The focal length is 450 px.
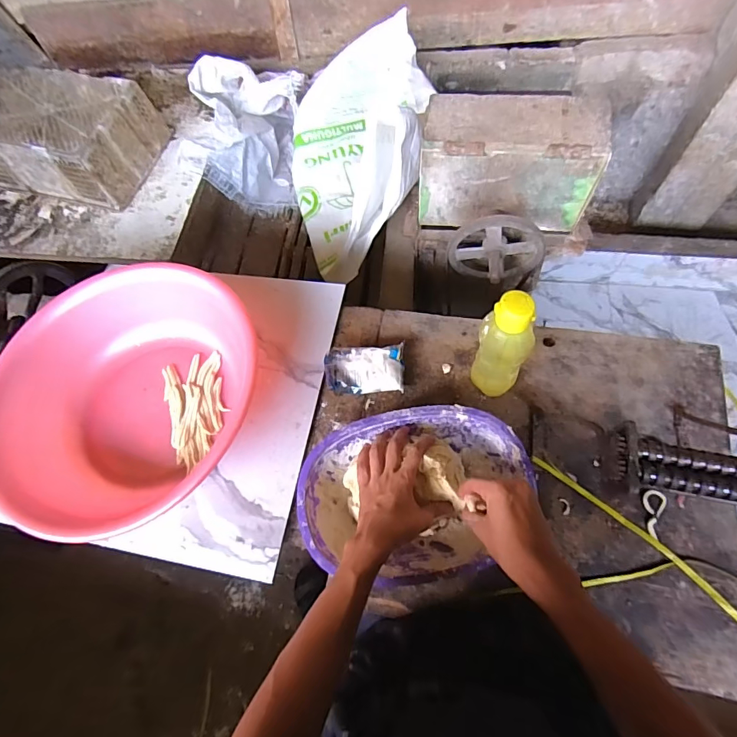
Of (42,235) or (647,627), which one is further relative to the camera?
(42,235)

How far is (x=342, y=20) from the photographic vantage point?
138.7cm

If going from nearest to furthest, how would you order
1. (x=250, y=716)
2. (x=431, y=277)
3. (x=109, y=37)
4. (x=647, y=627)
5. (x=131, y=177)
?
(x=250, y=716) < (x=647, y=627) < (x=431, y=277) < (x=131, y=177) < (x=109, y=37)

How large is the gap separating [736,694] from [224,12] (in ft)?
6.40

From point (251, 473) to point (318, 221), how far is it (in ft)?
2.49

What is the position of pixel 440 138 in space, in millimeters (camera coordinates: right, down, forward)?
(138, -441, 857)

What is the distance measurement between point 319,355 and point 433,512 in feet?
1.05

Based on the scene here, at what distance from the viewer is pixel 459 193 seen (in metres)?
0.96

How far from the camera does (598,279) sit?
1.68m

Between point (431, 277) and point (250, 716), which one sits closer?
point (250, 716)

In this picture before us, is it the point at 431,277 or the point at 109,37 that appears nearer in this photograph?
the point at 431,277

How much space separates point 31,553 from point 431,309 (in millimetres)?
1423

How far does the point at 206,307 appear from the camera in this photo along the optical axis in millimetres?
751

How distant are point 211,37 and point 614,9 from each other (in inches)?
49.37

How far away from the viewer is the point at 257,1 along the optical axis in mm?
1374

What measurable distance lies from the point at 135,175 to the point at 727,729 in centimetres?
230.9

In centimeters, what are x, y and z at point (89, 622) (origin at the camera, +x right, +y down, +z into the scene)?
(-85.9, 78.5, 137.5)

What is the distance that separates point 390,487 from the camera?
557 mm

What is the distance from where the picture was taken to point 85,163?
1149 millimetres

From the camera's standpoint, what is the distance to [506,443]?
1.997ft

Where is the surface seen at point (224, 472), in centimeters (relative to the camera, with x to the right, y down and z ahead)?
(-21.9, 15.8, 67.8)

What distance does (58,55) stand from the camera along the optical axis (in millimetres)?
1543

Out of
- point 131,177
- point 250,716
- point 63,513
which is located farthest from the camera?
point 131,177
